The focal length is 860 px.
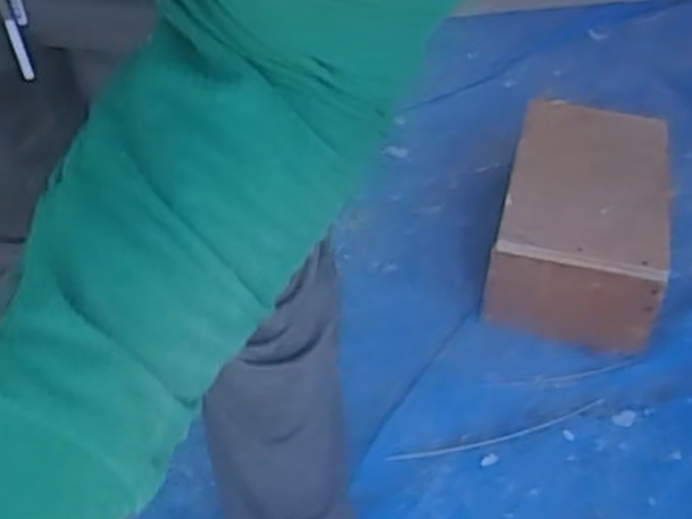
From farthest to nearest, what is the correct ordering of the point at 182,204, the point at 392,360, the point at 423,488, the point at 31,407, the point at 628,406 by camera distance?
the point at 392,360 → the point at 628,406 → the point at 423,488 → the point at 182,204 → the point at 31,407

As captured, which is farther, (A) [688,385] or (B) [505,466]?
(A) [688,385]

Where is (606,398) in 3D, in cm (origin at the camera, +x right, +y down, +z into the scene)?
(35.9, 19.2, 116.8)

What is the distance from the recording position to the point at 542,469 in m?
1.078

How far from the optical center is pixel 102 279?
282 millimetres

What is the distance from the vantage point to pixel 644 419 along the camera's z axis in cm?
114.3

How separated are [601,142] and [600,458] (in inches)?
21.02

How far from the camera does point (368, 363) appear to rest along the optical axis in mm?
1303

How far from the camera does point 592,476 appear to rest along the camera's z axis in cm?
106.1

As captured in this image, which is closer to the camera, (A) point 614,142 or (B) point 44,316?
(B) point 44,316

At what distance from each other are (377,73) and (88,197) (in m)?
0.116

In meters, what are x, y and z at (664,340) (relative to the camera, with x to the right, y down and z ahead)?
(0.476, 0.121, 1.266)

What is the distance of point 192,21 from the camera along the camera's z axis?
12.39 inches

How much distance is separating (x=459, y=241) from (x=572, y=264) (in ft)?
1.065

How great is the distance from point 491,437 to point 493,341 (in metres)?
0.171

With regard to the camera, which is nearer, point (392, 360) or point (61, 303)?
point (61, 303)

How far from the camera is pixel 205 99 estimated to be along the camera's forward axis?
306 mm

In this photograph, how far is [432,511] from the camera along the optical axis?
3.315 feet

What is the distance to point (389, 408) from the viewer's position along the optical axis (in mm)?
1179

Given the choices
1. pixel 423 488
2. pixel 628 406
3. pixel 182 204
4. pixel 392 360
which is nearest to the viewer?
pixel 182 204

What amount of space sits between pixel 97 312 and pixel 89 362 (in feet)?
0.059

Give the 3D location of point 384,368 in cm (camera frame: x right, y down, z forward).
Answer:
(5.8, 16.3, 127.2)

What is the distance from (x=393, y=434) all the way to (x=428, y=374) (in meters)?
0.127
